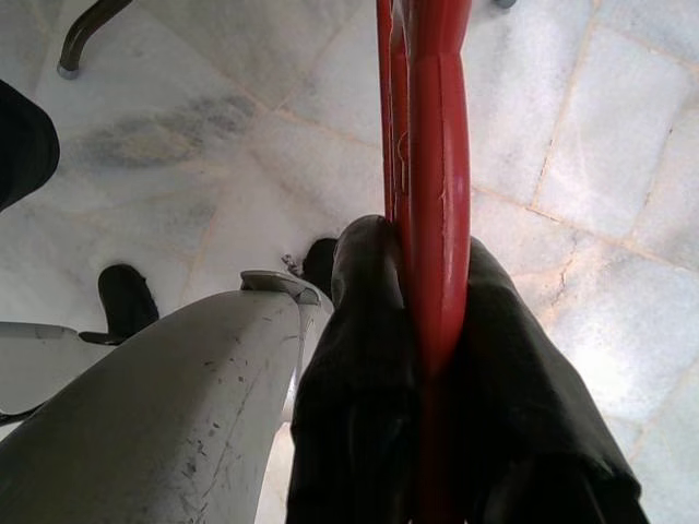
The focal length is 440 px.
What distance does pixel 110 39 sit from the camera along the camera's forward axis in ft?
2.03

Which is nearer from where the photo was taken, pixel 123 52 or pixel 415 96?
pixel 415 96

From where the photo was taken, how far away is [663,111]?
0.59 m

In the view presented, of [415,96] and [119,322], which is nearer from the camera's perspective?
[415,96]

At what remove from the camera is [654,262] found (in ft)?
2.01

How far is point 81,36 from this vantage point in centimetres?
58.6

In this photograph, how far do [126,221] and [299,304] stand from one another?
16.20 inches

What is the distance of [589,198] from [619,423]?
325 mm

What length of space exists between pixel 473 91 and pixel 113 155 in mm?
508

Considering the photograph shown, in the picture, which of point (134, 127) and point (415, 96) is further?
point (134, 127)

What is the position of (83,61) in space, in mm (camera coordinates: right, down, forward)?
(-378, -277, 623)

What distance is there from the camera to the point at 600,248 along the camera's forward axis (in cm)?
61.2

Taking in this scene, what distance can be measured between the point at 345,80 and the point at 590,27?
327 millimetres

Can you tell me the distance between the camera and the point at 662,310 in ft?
2.03

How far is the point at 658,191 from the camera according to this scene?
60.1 centimetres

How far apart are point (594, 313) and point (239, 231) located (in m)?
0.51

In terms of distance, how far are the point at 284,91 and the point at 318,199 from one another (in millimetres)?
154

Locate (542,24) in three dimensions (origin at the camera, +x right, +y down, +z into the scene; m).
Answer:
(0.249, -0.307, 0.585)

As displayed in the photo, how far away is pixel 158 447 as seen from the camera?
0.12 m

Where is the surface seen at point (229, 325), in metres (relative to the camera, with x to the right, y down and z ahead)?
(-0.051, 0.028, 0.187)

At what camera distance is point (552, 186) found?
0.60 m
